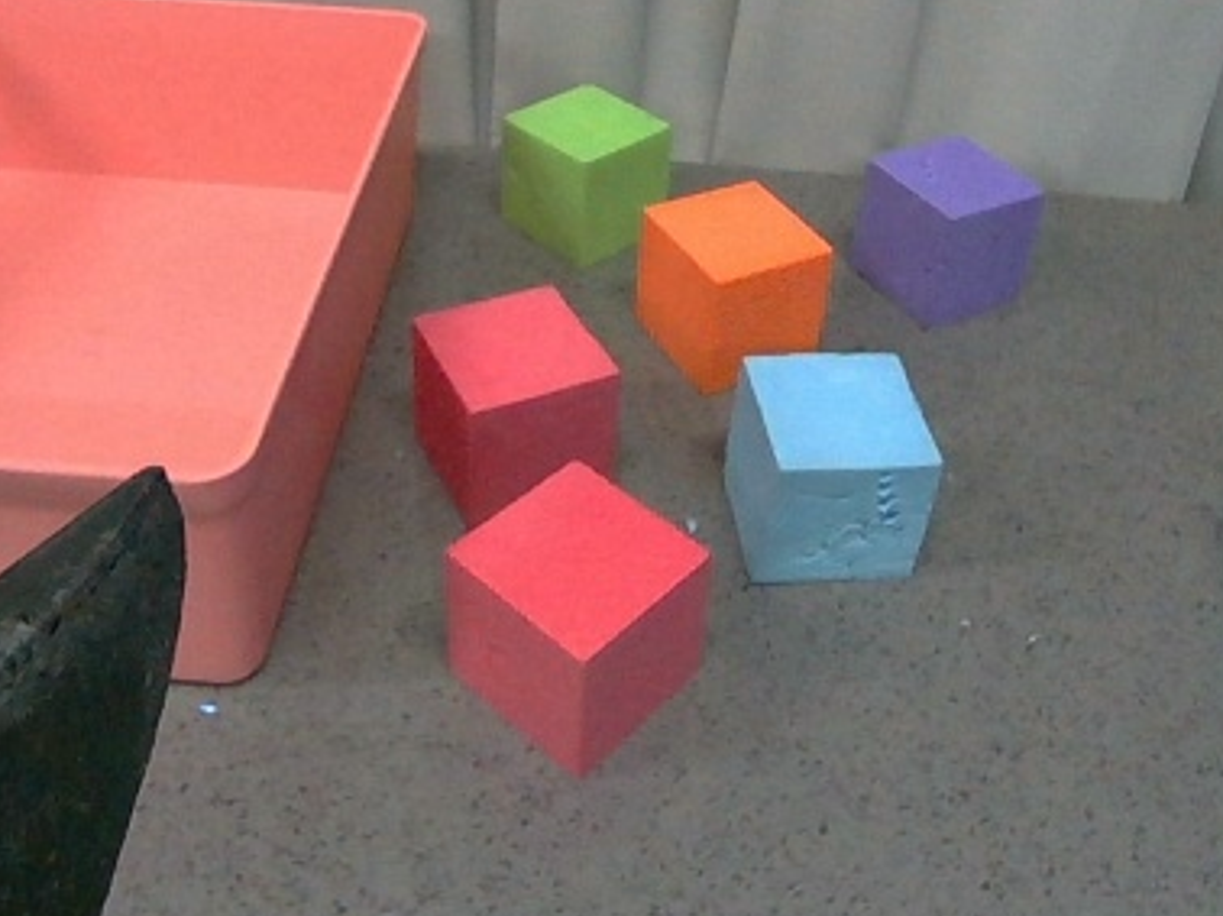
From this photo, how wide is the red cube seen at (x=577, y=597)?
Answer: About 7.9 cm.
